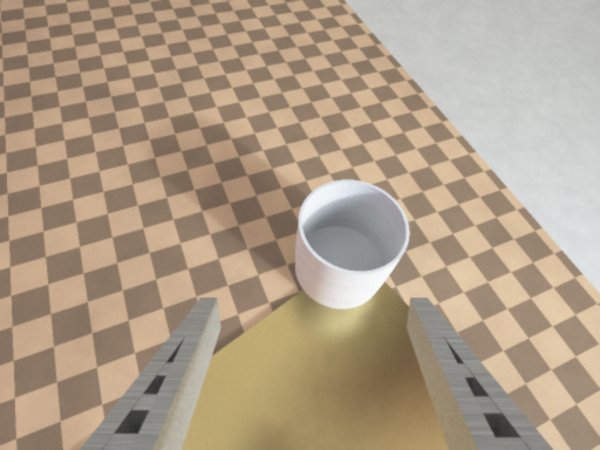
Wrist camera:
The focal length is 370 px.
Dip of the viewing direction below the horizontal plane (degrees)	58°
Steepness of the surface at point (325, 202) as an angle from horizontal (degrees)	89°
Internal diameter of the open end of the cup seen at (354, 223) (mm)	67 mm
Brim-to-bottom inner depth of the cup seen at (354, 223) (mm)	56 mm
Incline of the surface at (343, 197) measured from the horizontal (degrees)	89°
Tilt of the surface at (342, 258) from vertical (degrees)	90°
